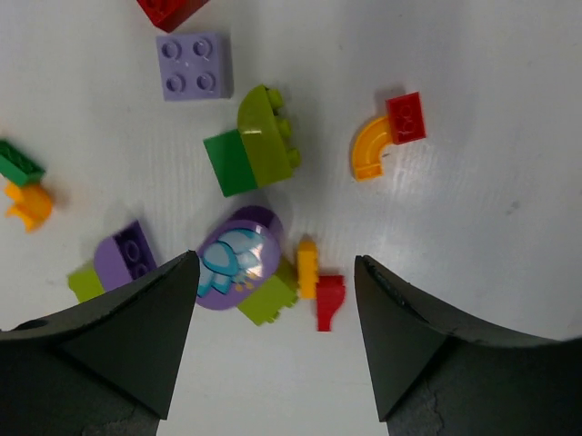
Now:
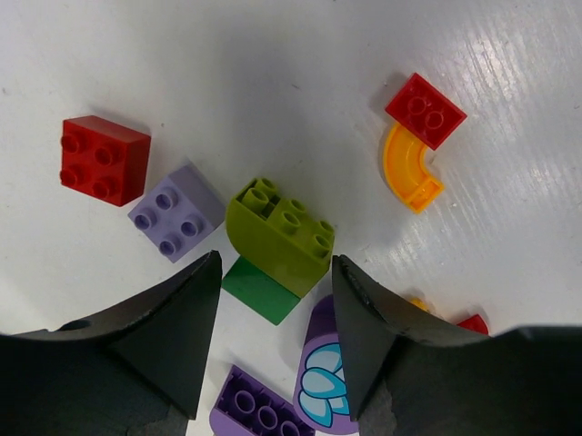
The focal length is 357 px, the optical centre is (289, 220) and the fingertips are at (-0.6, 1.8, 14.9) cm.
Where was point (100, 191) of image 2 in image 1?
[149, 0]
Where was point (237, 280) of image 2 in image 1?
[223, 149]
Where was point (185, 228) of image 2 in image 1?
[199, 79]
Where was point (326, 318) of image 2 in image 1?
[256, 212]
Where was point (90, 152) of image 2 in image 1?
out of view
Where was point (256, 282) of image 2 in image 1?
[237, 159]
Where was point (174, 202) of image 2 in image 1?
[207, 55]
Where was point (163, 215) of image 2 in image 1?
[188, 58]
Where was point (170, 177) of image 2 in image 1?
[216, 35]
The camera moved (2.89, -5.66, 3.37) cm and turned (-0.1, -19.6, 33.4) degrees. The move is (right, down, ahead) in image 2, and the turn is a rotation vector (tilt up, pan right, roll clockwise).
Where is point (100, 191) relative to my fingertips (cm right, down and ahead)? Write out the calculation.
Match in image 1: (149, 0)
Lens distortion: small
Without the rotation = (149, 0) rotated by (0.1, 19.6, -33.4) degrees = (187, 93)
Parallax in y = 93 - 191 = -98 px
Pixels from centre = 93 - 220 = -127 px
Depth = (focal length × move down - pixels from centre × move ahead) / parallax = (357 × (-5.66) - (-127) × 3.37) / (-98) = (-2020.62 - (-427.99)) / (-98) = -1592.63 / (-98) = 16.3 cm
Right of the camera = (x - centre x) × depth / focal length = (100 - 289) × 16.3 / 357 = -8.6 cm
Down from the camera = (y - centre y) × depth / focal length = (191 - 220) × 16.3 / 357 = -1.3 cm
Offset = (right, down, depth) - fingertips = (-8.6, -1.3, 16.3) - (-0.6, 1.8, 14.9) = (-8.0, -3.1, 1.4) cm
Would closing now pinch that exact spot? no
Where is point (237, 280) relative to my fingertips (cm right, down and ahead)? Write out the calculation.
Match in image 1: (223, 149)
Lens distortion: small
Without the rotation = (223, 149) rotated by (0.1, 19.6, -33.4) degrees = (312, 163)
Parallax in y = 163 - 280 = -117 px
Pixels from centre = 163 - 220 = -57 px
Depth = (focal length × move down - pixels from centre × move ahead) / parallax = (357 × (-5.66) - (-57) × 3.37) / (-117) = (-2020.62 - (-192.09)) / (-117) = -1828.53 / (-117) = 15.6 cm
Right of the camera = (x - centre x) × depth / focal length = (237 - 289) × 15.6 / 357 = -2.3 cm
Down from the camera = (y - centre y) × depth / focal length = (280 - 220) × 15.6 / 357 = 2.6 cm
Offset = (right, down, depth) - fingertips = (-2.3, 2.6, 15.6) - (-0.6, 1.8, 14.9) = (-1.7, 0.8, 0.7) cm
Would closing now pinch that exact spot? maybe
